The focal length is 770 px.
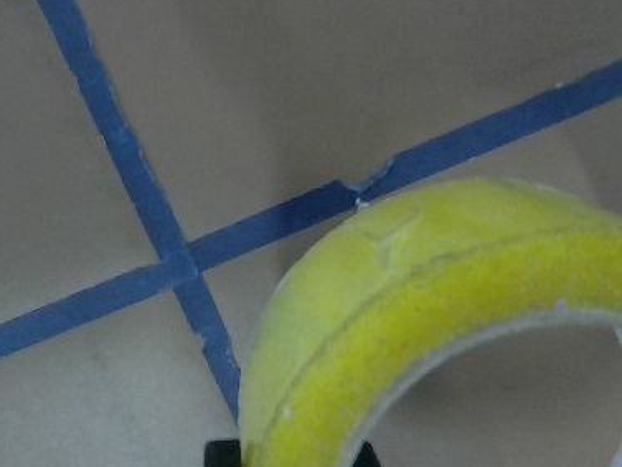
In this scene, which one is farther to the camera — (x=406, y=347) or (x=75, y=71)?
(x=75, y=71)

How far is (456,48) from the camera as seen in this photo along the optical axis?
22.1 centimetres

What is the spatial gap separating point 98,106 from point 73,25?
0.078ft

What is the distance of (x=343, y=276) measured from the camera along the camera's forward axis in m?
0.149

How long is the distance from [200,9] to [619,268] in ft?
0.445

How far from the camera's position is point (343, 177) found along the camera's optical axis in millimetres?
227

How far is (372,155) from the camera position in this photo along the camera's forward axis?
22.6 cm

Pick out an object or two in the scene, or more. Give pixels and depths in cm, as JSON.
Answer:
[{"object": "tape", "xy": [441, 312], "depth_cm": 13.0}]

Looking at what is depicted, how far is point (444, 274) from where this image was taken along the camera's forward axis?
12.9 centimetres

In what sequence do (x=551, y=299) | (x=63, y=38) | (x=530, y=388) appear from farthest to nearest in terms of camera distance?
(x=530, y=388), (x=63, y=38), (x=551, y=299)

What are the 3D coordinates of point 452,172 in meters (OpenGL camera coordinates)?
(0.041, 0.018, -0.228)

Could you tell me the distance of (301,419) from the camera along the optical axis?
13.2cm

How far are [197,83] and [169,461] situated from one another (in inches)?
4.68

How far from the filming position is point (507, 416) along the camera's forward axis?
9.69 inches

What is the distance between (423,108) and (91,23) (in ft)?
0.322

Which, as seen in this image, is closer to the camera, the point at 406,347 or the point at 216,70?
the point at 406,347

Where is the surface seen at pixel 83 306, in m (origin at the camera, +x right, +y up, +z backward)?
(-0.070, -0.022, -0.230)

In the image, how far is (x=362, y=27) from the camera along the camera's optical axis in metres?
0.218
